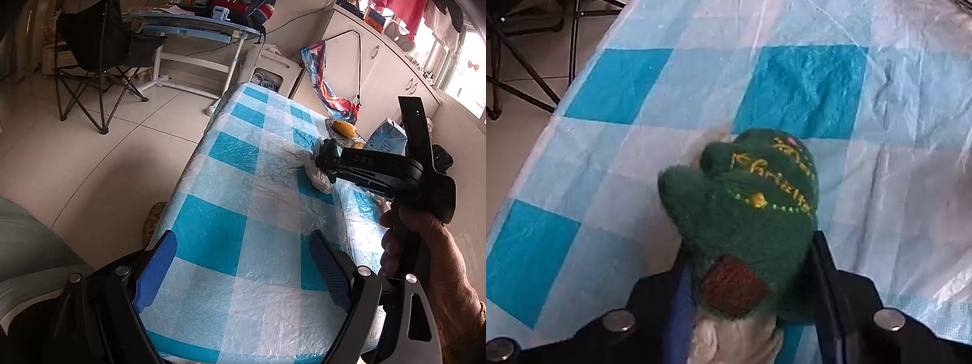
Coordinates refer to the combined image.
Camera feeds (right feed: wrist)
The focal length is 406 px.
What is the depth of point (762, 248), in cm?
10.4
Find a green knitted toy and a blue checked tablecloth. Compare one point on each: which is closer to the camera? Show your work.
Green knitted toy: pixel (748, 212), depth: about 10.8 cm
Blue checked tablecloth: pixel (808, 93), depth: about 17.5 cm
Compare the depths: 10.8 < 17.5
Closer to the camera: green knitted toy
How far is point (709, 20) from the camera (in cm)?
23.1
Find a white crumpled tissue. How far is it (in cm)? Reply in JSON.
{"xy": [728, 356], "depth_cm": 10.5}
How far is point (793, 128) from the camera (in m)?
0.17
